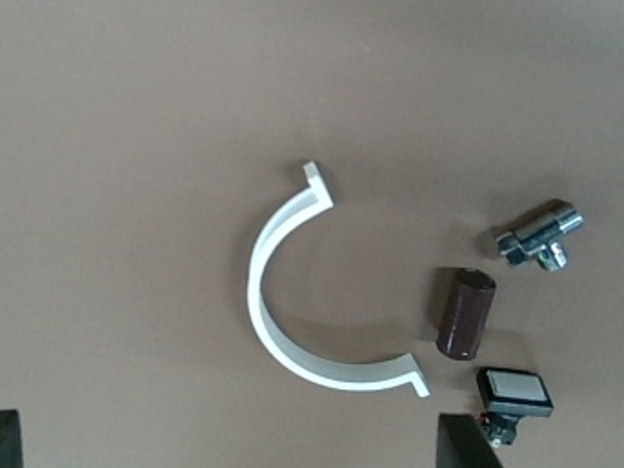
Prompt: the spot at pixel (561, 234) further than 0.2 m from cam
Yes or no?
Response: Yes.

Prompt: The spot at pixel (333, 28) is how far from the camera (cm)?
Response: Around 43.7 cm.

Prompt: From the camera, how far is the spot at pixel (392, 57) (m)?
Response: Around 0.448 m.

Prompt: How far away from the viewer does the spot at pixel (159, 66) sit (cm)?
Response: Roughly 44.1 cm.

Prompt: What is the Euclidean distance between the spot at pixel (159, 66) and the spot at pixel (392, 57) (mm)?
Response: roughly 149 mm

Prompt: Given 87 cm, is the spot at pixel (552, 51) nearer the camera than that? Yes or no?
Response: Yes.

